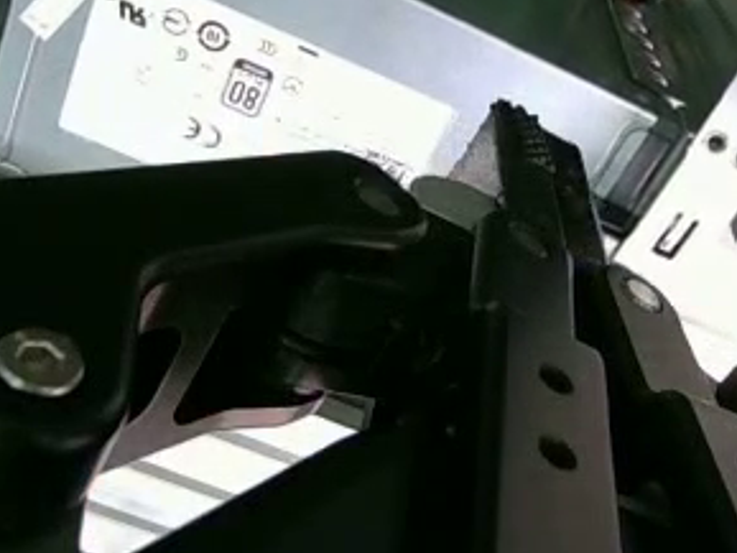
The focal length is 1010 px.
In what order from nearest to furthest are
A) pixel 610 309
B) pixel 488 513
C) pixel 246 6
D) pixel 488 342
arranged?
pixel 488 513 < pixel 488 342 < pixel 610 309 < pixel 246 6

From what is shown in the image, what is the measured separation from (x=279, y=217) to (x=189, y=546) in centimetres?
4.2

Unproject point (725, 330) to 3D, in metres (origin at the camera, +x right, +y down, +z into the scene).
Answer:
(0.157, 0.024, 0.435)

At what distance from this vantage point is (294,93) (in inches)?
8.58

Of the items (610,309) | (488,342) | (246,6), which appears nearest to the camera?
(488,342)

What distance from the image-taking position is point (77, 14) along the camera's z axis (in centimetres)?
21.3

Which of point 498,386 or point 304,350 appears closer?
point 498,386

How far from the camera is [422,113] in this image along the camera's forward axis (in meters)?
0.217

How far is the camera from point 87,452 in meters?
0.077

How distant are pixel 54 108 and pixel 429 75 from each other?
0.271 ft

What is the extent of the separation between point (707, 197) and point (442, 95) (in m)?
0.060

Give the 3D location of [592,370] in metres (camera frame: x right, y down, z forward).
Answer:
(0.022, 0.009, 0.099)

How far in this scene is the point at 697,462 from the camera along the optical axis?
93 millimetres

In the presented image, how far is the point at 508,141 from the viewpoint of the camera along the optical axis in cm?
15.3

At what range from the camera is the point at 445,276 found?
12.0cm

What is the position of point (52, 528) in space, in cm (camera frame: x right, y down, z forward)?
(-2.4, 1.9, 8.0)

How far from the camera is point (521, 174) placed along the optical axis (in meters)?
0.142

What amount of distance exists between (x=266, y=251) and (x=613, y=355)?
4.2 cm

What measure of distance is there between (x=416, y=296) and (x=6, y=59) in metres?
0.142

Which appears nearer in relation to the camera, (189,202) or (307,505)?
(307,505)

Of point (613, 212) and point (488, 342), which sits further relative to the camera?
point (613, 212)

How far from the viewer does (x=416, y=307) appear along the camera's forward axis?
0.116 m
